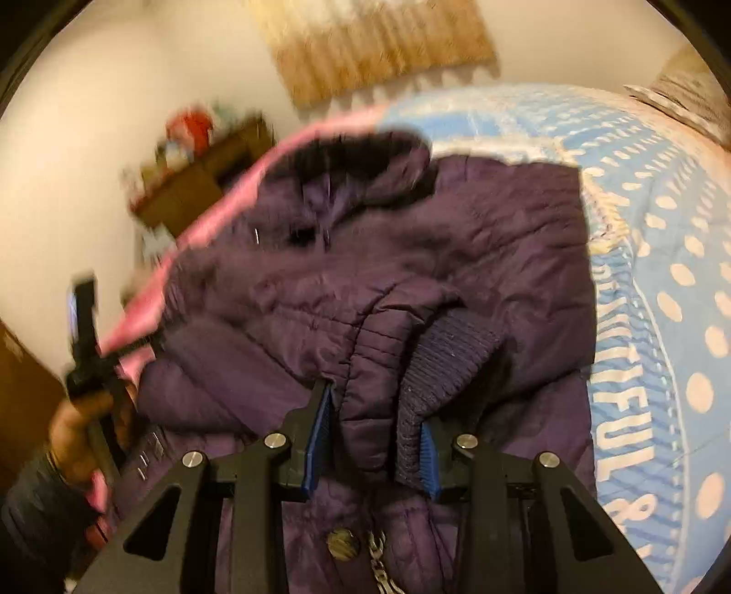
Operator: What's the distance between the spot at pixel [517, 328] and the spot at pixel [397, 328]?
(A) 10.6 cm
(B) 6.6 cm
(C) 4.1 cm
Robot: (B) 6.6 cm
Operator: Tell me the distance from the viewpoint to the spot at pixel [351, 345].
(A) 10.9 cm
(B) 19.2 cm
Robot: (A) 10.9 cm
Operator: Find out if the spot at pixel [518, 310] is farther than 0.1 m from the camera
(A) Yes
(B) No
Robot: (A) Yes
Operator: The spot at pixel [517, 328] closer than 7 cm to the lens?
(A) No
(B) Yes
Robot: (A) No
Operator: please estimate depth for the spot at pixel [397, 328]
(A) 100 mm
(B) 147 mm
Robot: (A) 100 mm
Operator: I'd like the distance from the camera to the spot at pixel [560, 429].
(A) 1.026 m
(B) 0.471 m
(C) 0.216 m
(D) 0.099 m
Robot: (D) 0.099 m
